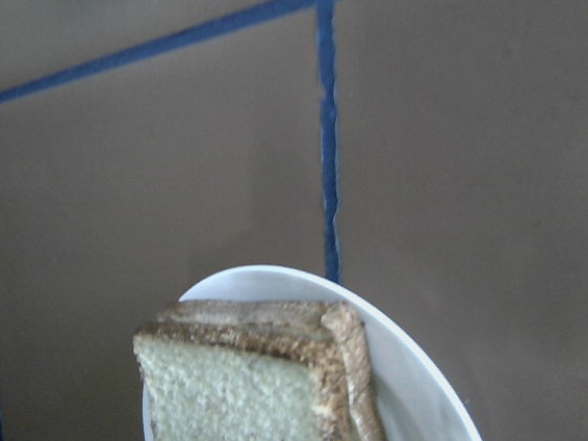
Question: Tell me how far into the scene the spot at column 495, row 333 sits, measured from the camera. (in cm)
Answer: 19.7 cm

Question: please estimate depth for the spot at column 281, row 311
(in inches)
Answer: 8.2 in

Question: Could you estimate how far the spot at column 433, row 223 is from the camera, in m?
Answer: 0.208 m

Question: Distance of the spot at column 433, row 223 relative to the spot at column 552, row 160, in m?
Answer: 0.051 m

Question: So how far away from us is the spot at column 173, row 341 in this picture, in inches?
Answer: 8.3 in

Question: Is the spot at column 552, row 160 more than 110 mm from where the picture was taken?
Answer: yes

